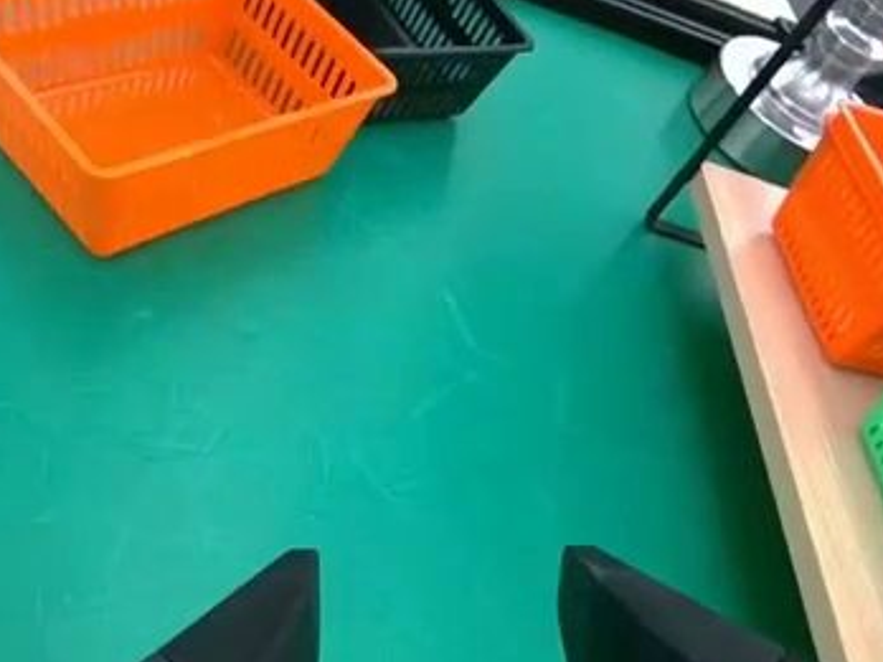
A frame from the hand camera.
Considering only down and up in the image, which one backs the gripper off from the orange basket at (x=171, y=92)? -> Down
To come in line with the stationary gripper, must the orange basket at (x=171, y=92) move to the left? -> No
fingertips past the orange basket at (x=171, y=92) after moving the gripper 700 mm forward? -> Yes
